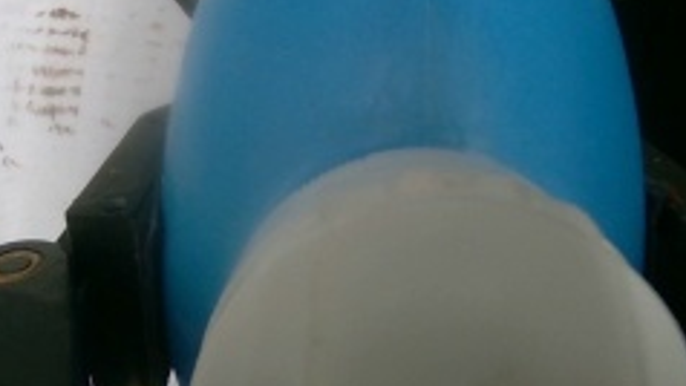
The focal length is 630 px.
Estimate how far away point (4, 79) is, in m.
0.36
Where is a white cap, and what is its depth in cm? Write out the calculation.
Location: (439, 318)
Opposite edges: (223, 299), (658, 299)
Size in pixels = 658 - 223 = 435 px
Physical size ≈ 3.7 cm
Depth = focal length · physical size / size in pixels = 630 · 3.7 / 435 = 5.4 cm
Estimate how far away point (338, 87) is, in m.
0.06
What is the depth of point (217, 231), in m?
0.07
